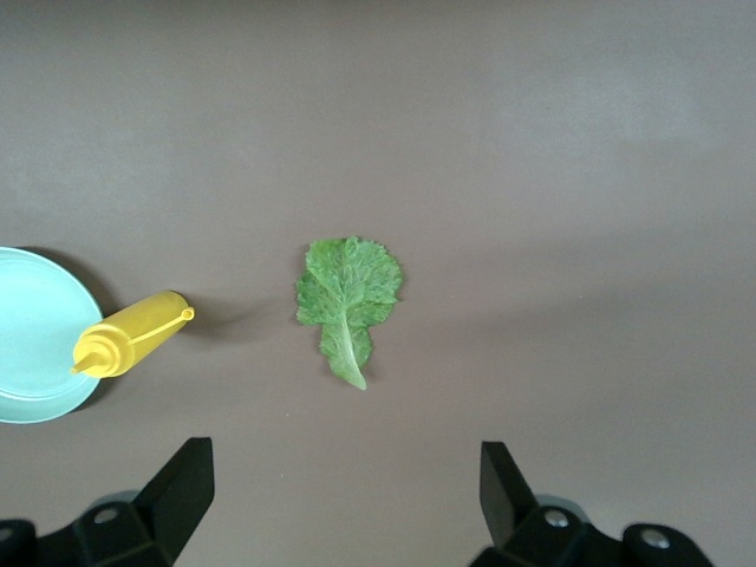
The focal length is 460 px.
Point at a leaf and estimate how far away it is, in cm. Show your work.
Pixel: (347, 286)
Edge pixels: (324, 353), (364, 240)
Apparent size = √((364 − 324)² + (353 − 240)²) = 120 px
Real size ≈ 13.8 cm
Depth = focal length × real size ÷ apparent size = 460 × 13.8 ÷ 120 = 52.9 cm
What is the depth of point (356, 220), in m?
0.51
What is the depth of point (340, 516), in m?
0.58
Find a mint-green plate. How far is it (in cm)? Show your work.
Pixel: (49, 307)
Edge pixels: (50, 261), (50, 418)
Apparent size = 418 − 261 = 157 px
Real size ≈ 17.8 cm
Depth = focal length × real size ÷ apparent size = 460 × 17.8 ÷ 157 = 52.2 cm
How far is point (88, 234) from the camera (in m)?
0.49
